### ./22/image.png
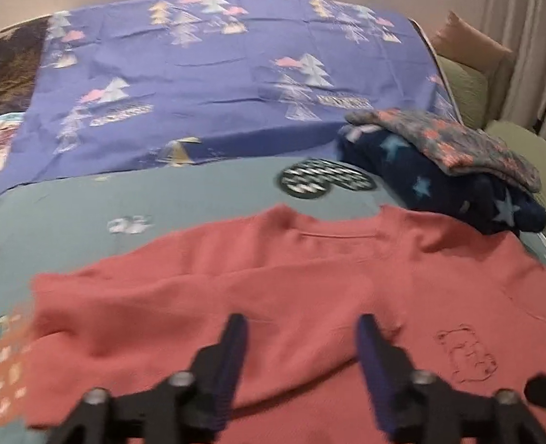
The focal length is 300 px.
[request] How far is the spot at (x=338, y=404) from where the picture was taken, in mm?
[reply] 148
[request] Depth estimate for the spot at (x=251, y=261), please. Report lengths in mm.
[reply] 239
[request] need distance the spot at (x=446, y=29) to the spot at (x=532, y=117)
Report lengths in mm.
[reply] 569
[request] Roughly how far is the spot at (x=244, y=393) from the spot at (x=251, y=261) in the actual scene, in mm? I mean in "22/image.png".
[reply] 110
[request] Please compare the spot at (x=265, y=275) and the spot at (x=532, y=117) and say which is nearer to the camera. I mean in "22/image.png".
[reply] spot at (x=265, y=275)
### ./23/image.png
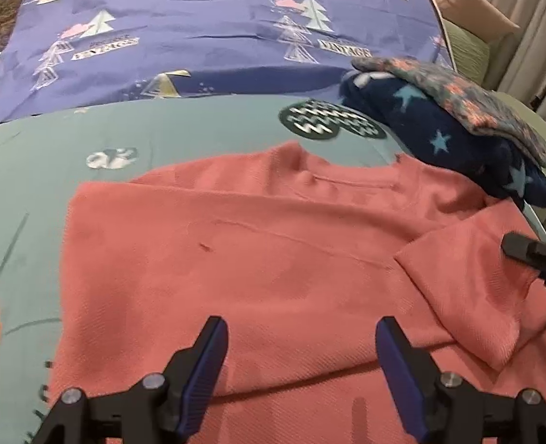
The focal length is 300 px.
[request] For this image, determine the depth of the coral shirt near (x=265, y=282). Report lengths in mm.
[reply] 161
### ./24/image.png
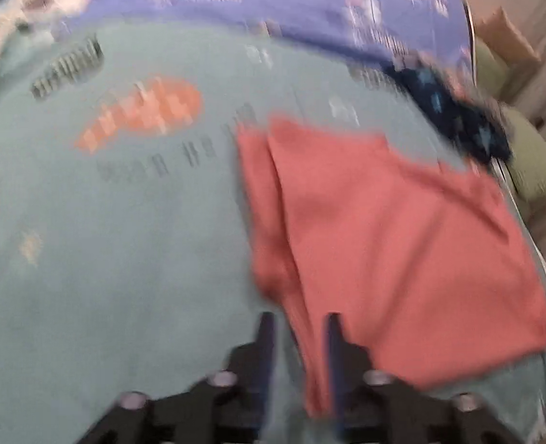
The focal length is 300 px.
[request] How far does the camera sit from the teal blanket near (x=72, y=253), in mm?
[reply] 192
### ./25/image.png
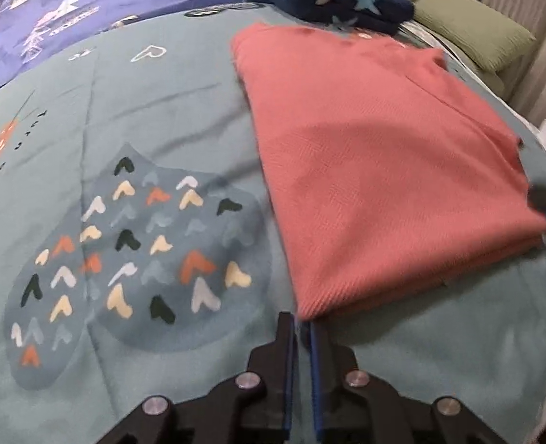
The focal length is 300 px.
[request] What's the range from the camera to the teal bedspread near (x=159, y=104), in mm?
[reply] 217
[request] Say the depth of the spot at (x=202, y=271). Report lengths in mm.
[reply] 131
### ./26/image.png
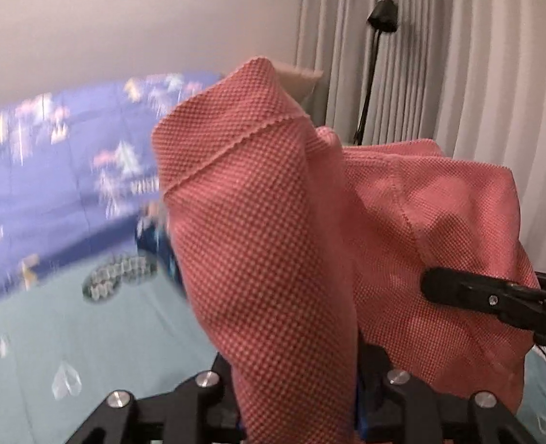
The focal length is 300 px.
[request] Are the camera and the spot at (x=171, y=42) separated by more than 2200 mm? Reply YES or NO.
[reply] NO
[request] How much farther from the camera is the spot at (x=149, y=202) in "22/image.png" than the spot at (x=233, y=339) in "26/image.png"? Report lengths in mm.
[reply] 250
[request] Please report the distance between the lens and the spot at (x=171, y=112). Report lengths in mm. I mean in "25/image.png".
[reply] 208
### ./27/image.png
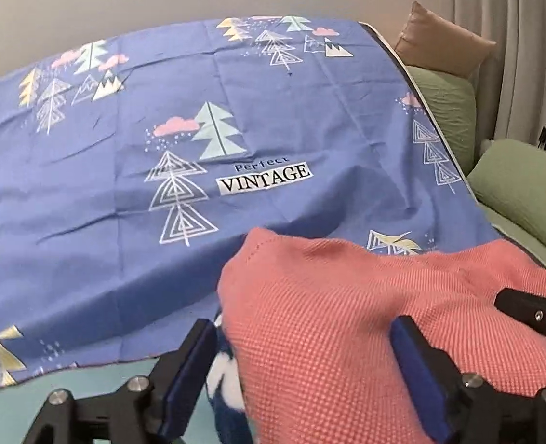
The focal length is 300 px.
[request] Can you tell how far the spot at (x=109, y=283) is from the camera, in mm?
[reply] 320
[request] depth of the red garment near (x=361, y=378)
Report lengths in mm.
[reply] 68
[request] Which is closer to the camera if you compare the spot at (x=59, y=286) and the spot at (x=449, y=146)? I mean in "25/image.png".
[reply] spot at (x=59, y=286)
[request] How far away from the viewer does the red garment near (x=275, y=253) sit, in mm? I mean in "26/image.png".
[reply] 68
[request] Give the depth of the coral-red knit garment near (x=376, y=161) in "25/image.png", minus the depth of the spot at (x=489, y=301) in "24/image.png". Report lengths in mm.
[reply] -90
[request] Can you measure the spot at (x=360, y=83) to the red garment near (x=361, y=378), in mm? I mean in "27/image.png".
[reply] 757
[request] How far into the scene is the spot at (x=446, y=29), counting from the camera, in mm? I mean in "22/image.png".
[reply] 925
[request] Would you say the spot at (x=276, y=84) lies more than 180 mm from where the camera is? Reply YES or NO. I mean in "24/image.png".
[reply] YES
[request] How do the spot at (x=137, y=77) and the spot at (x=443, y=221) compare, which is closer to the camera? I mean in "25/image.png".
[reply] spot at (x=443, y=221)
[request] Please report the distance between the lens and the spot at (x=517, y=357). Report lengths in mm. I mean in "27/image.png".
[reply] 65
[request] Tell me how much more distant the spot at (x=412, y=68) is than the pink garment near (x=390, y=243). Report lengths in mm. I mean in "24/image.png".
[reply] 300
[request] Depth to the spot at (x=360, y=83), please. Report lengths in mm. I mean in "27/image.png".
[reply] 681
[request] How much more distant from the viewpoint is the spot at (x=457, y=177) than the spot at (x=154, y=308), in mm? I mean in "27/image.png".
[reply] 300
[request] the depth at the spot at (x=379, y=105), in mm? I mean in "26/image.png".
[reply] 1233
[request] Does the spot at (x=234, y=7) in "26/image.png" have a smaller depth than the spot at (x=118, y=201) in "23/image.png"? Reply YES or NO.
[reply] NO
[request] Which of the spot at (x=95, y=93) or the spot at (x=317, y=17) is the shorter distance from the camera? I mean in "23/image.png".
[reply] spot at (x=95, y=93)
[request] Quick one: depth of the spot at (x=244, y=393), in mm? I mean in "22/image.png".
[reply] 151
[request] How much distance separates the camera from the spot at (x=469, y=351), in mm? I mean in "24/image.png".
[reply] 190
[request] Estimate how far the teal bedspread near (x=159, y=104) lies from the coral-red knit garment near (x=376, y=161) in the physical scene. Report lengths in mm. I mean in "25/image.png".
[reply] 176
